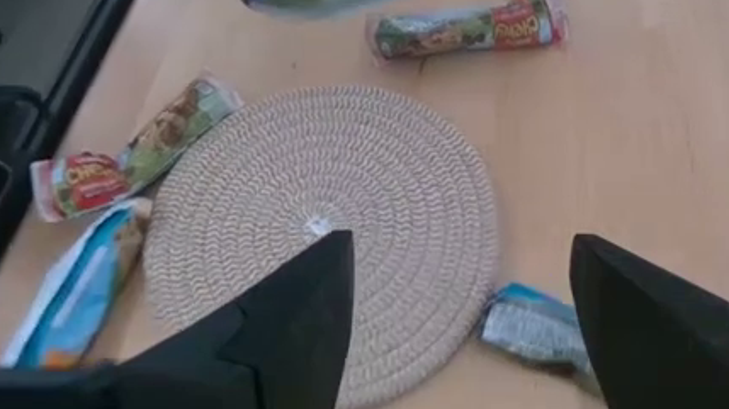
How do I get my jaws over to the blue bar @ (537, 328)? Need all three directions. Use centimeters. Use a full sentence.
For the tool tip to get to the blue bar @ (537, 328), move it 4.8 cm to the right, 10.3 cm down and 12.1 cm forward.

